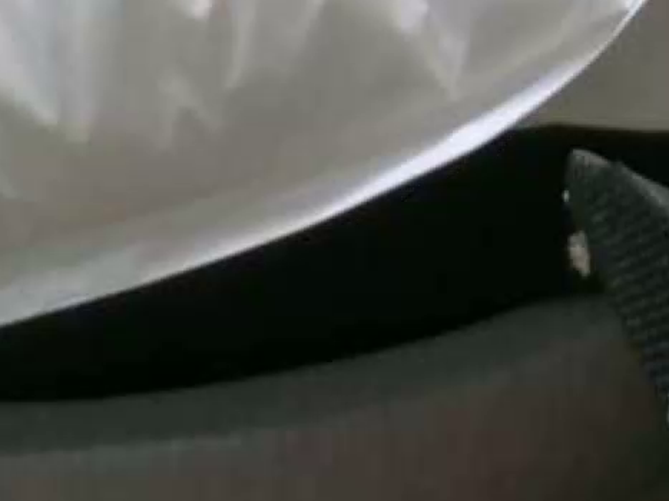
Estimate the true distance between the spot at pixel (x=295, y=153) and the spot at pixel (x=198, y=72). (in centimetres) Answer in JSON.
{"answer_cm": 6.8}
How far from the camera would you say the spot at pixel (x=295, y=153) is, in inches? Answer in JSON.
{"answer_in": 16.3}
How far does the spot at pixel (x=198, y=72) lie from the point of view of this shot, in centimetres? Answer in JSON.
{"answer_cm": 39.1}
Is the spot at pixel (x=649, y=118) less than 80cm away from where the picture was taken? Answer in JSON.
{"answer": true}
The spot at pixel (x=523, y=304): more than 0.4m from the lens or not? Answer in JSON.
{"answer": true}
